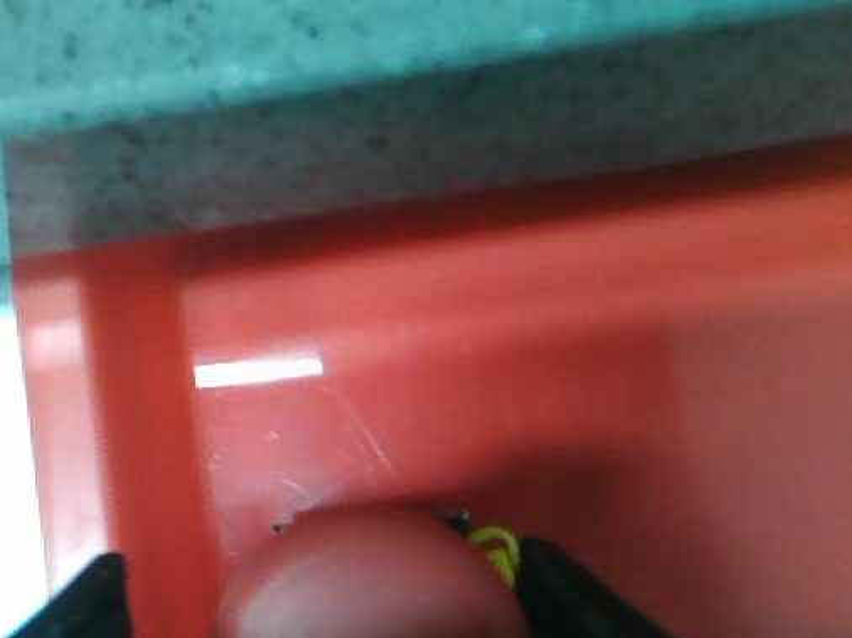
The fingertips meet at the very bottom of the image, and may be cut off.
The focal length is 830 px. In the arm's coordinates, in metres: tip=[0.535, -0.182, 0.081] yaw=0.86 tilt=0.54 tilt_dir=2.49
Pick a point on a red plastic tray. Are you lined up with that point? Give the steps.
Red plastic tray: pixel (613, 366)
Where the gripper would land: (339, 612)
Gap right in the picture ~ 0.055 m
Gap up in the picture ~ 0.043 m
Picture right, in the arm's axes = (cos(yaw), sin(yaw)) = (cos(0.86), sin(0.86)) = (0.652, 0.758)
Picture up, in the arm's axes = (-sin(yaw), cos(yaw)) = (-0.758, 0.652)
Move = gap right * picture right + gap up * picture up = 0.055 * (0.652, 0.758) + 0.043 * (-0.758, 0.652) = (0.003, 0.070) m
New position = tip + move = (0.535, -0.182) + (0.003, 0.070) = (0.538, -0.112) m
Distance to move = sqrt(0.003**2 + 0.070**2) = 0.070 m
Lined up (within 0.02 m)? 0.070 >= 0.02, so no
